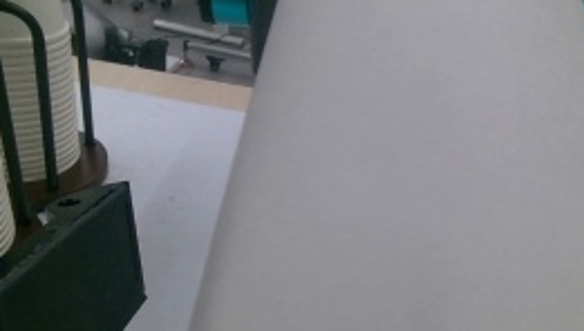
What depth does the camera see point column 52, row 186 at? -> About 330 mm.
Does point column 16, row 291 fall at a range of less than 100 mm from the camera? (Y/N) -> Y.
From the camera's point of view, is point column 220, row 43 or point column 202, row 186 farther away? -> Point column 220, row 43.
